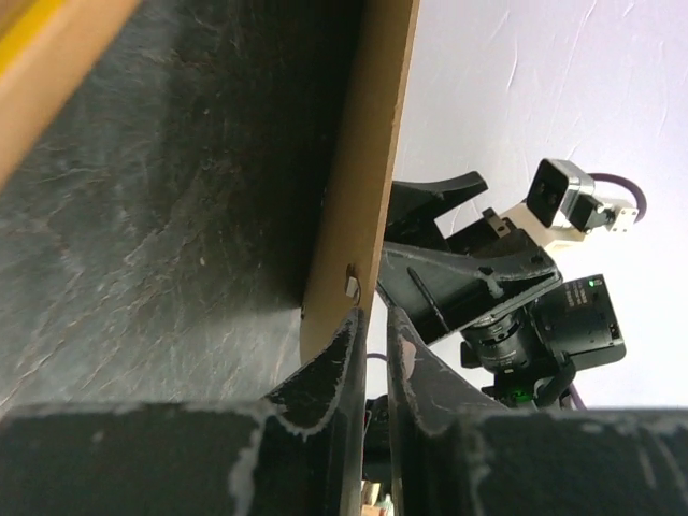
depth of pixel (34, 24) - 4 inches.
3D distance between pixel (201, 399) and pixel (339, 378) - 9 inches.
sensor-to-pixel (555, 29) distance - 23 inches.
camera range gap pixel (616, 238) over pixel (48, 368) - 19 inches.
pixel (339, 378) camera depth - 3 inches.
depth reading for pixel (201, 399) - 11 inches.
